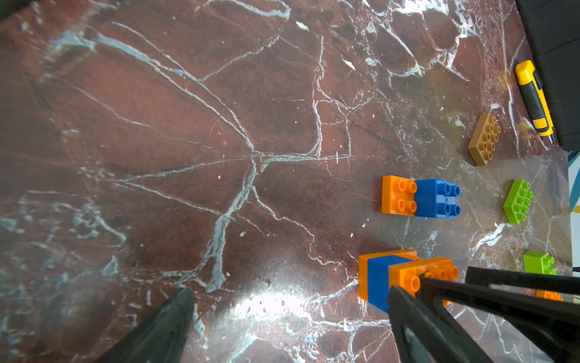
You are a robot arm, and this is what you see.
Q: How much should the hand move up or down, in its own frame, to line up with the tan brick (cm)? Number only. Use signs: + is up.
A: 1.5
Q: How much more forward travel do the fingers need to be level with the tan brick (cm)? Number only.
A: 19.2
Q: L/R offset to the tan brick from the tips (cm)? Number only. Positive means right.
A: 25.3
